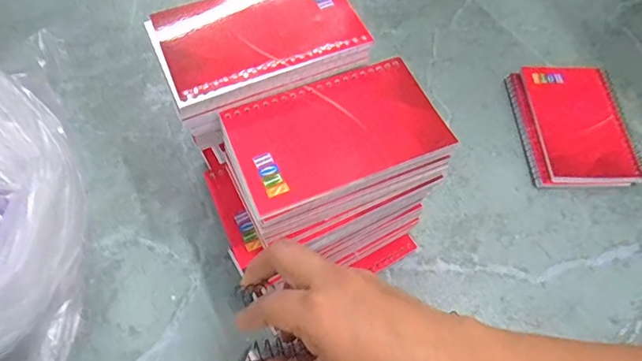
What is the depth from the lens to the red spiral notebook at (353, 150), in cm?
31.0
